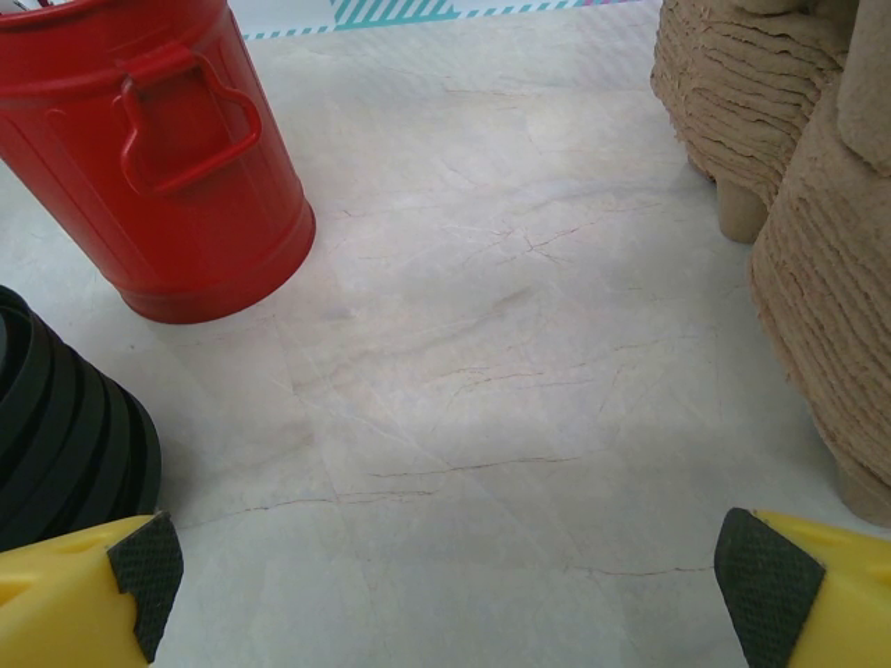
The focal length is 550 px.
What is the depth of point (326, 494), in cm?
17.0
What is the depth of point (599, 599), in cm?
14.3
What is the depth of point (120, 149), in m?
0.16
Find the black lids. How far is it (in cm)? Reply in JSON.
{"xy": [56, 433], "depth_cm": 12.9}
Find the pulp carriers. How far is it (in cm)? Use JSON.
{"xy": [808, 252], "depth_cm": 11.6}
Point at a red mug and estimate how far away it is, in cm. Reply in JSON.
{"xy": [167, 153], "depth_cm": 16.7}
